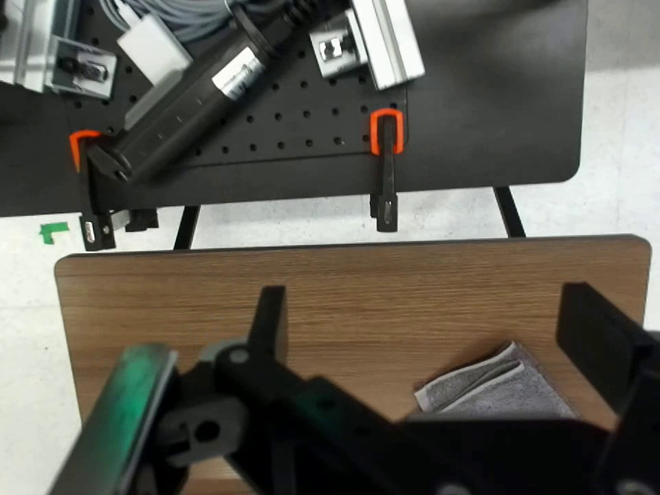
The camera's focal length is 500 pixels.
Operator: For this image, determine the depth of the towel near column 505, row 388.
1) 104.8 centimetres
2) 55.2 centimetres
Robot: 2) 55.2 centimetres
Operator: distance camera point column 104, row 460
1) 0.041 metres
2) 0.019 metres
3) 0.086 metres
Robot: 3) 0.086 metres
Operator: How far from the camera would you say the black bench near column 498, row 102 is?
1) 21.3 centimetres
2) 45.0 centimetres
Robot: 2) 45.0 centimetres
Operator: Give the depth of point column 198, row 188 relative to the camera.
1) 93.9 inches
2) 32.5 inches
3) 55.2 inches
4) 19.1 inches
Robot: 4) 19.1 inches
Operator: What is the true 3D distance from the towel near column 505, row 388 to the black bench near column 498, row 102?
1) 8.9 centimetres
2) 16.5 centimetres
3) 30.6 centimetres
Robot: 3) 30.6 centimetres
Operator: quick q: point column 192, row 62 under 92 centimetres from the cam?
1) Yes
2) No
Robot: 1) Yes
